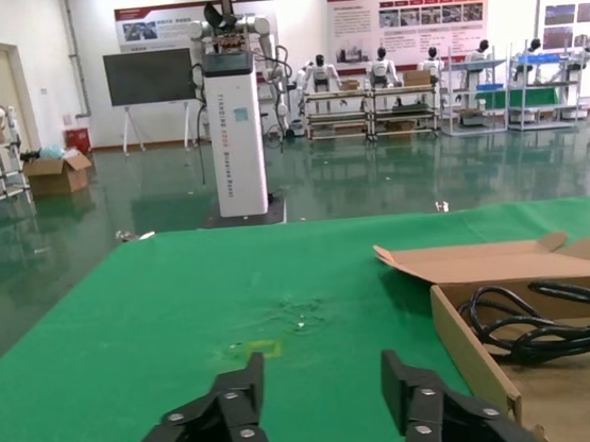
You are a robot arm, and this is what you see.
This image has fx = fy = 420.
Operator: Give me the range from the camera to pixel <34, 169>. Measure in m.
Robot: It's 4.649 m away.
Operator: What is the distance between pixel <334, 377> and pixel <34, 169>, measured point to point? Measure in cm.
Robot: I get 521.8 cm.
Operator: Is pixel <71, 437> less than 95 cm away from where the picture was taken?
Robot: yes
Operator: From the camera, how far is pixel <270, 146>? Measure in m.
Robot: Its depth is about 5.747 m.
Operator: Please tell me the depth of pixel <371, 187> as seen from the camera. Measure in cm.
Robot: Its depth is about 375.0 cm.
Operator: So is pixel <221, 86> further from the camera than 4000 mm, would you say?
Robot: no
